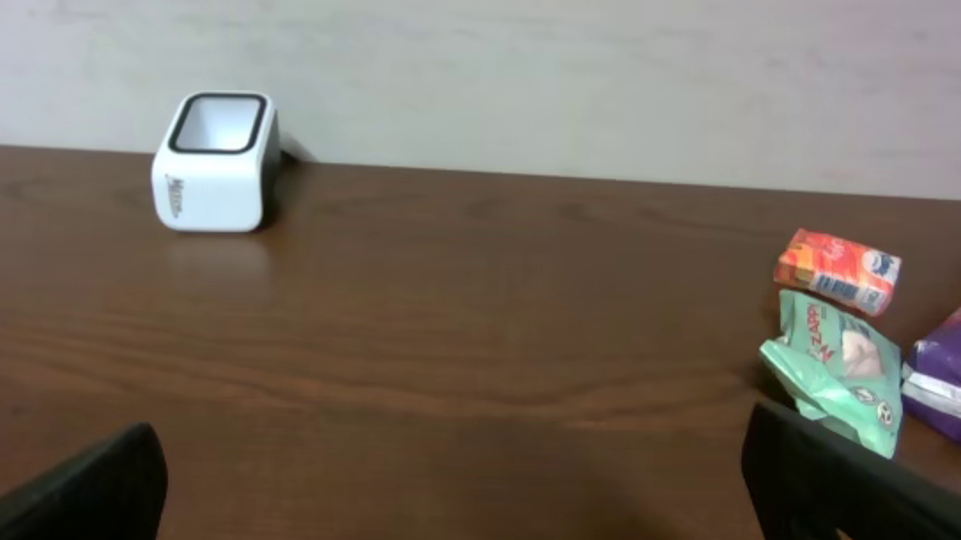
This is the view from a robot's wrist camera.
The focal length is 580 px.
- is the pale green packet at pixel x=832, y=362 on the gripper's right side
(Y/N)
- Y
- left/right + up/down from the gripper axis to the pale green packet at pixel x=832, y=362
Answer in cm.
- Shift 22.9 centimeters to the right and 12.4 centimeters down.
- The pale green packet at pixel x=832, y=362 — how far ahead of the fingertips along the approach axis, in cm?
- Estimated 20.9 centimeters.
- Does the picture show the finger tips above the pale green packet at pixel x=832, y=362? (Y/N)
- N.
